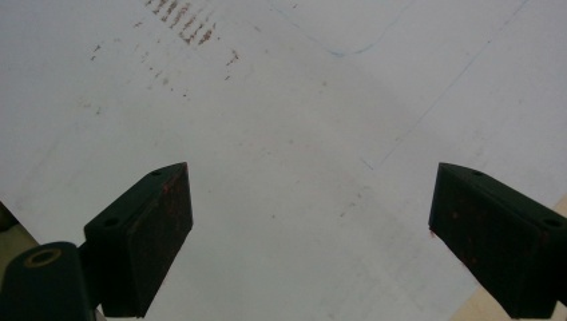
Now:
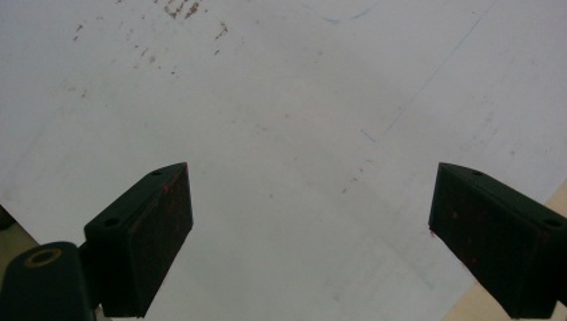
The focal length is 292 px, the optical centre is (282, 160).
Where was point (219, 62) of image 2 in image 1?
[229, 87]
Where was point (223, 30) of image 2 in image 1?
[234, 57]
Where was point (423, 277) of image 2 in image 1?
[413, 299]
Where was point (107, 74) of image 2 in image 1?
[122, 93]
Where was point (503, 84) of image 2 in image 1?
[493, 121]
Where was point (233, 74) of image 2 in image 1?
[242, 99]
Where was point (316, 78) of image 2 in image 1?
[320, 107]
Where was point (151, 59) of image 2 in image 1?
[165, 81]
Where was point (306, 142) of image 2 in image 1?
[309, 167]
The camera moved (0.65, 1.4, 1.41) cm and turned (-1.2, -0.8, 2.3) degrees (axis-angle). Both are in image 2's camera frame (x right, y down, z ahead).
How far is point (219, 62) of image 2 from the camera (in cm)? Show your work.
Same point in image 1: (229, 87)
Lens distortion: small
Corrected for the turn = (229, 87) rotated by (1.2, 0.8, -2.3) degrees = (230, 83)
Shift in y = 83 - 62 = 21 px
Pixels from centre = 83 - 160 = -77 px
Depth = (focal length * move down - pixels from centre * move ahead) / shift = (292 * 1.4 - (-77) * 1.41) / 21 = (408.8 - (-108.57)) / 21 = 517.37 / 21 = 24.6 cm
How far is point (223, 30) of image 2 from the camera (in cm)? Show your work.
Same point in image 1: (234, 57)
Lens distortion: small
Corrected for the turn = (234, 57) rotated by (1.2, 0.8, -2.3) degrees = (234, 52)
Shift in y = 52 - 30 = 22 px
Pixels from centre = 52 - 160 = -108 px
Depth = (focal length * move down - pixels from centre * move ahead) / shift = (292 * 1.4 - (-108) * 1.41) / 22 = (408.8 - (-152.28)) / 22 = 561.08 / 22 = 25.5 cm
